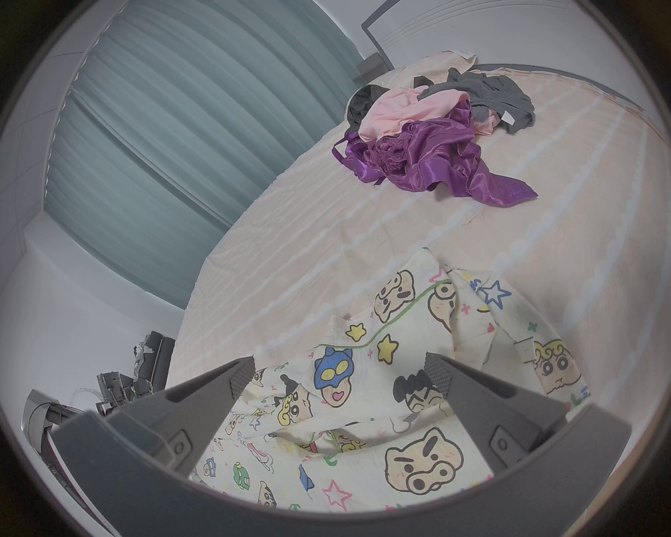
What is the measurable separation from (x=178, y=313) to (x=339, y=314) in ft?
9.020

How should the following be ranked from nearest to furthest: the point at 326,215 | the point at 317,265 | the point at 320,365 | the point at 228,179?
the point at 320,365
the point at 317,265
the point at 326,215
the point at 228,179

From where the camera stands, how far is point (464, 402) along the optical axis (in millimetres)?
54

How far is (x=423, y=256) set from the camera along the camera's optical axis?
0.164 meters

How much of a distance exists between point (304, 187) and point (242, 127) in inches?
40.45

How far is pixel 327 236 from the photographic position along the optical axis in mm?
325

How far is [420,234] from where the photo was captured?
206 millimetres

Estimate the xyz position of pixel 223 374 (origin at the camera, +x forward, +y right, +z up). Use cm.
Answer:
(6.2, -4.6, -4.4)

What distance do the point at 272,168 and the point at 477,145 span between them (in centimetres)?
143.4

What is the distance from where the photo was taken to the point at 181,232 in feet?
4.509

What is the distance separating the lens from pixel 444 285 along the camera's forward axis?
134 millimetres

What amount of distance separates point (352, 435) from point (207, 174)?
170.1cm

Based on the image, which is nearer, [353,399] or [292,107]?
[353,399]

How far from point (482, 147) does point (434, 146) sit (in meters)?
0.110

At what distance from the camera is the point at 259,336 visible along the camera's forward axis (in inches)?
11.55

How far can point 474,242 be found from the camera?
0.516 feet

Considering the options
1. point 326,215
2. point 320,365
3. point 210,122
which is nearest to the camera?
point 320,365

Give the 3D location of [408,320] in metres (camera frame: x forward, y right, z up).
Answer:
(0.140, 0.060, -0.042)

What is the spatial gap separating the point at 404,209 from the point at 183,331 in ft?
3.635

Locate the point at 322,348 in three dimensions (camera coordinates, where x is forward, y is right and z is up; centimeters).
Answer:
(18.4, -1.3, -8.5)

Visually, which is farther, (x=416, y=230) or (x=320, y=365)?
(x=416, y=230)

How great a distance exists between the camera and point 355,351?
164 millimetres

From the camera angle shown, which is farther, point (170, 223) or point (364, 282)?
point (170, 223)
